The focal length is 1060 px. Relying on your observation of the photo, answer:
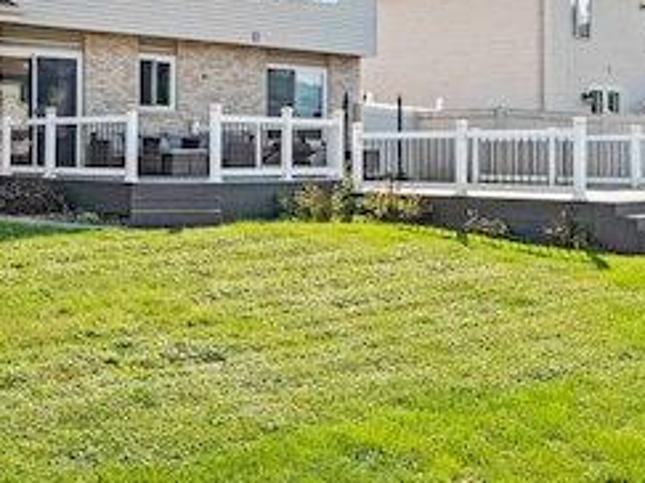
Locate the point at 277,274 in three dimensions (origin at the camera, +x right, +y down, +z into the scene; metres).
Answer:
(-0.43, 0.30, 10.01)

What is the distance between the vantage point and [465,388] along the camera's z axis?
6920 millimetres

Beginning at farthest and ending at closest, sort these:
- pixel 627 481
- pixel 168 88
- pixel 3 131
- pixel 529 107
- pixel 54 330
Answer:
pixel 529 107, pixel 168 88, pixel 3 131, pixel 54 330, pixel 627 481

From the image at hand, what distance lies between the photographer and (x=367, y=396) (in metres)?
6.58

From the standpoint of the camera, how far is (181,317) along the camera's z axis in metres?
8.07

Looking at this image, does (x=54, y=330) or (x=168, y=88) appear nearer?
(x=54, y=330)

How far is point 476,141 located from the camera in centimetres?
1612

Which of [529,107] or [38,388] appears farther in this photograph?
[529,107]

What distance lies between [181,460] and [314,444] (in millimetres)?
734

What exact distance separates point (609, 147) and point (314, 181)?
6604mm

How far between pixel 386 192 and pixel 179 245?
458 centimetres

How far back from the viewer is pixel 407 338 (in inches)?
320

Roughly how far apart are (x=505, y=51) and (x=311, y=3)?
793cm

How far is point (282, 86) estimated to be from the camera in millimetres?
22328

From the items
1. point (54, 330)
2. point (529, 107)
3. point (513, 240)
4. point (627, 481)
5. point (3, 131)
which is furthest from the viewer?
point (529, 107)

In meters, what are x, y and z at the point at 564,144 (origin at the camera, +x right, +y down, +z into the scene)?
(4.69, -1.96, 21.83)

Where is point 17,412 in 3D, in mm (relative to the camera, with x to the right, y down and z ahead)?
(-1663, 940, 5716)

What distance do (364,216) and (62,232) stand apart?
179 inches

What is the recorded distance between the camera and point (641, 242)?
43.0 feet

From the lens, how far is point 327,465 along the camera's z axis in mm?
5368

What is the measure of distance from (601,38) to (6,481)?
27988 millimetres

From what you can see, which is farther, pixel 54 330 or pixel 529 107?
pixel 529 107

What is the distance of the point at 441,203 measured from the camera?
14490mm
